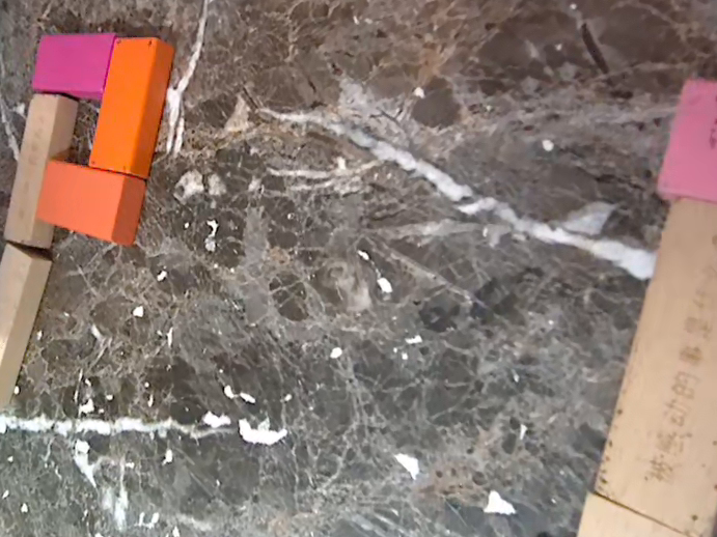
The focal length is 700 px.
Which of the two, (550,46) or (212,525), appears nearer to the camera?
(550,46)

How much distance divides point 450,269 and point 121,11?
0.211 m

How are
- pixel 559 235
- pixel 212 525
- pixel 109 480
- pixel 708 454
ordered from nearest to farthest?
pixel 708 454 < pixel 559 235 < pixel 212 525 < pixel 109 480

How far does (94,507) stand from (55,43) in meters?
0.217

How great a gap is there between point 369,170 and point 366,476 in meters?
0.099

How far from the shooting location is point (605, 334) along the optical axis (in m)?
0.228

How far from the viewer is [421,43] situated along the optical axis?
26.0cm

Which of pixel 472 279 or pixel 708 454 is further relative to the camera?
pixel 472 279

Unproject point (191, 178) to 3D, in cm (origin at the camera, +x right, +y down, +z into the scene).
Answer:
(-7.5, -3.7, 30.1)

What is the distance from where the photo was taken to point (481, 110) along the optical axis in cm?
24.9

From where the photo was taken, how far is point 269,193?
0.927 ft

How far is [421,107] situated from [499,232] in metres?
0.049

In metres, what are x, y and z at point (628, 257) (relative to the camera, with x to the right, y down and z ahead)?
(0.072, -0.005, 0.227)

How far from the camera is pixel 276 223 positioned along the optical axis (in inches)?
11.03

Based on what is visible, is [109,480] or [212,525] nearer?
[212,525]

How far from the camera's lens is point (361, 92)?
0.268 m

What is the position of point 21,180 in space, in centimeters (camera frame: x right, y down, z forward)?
(-17.7, -4.2, 33.7)

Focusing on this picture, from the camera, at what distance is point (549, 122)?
0.239 m

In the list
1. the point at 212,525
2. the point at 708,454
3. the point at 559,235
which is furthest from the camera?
the point at 212,525

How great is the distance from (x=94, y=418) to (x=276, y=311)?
0.359ft

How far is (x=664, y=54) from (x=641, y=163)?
3.0 centimetres

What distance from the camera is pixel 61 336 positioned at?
331 mm

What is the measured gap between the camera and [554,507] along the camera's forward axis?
0.756ft
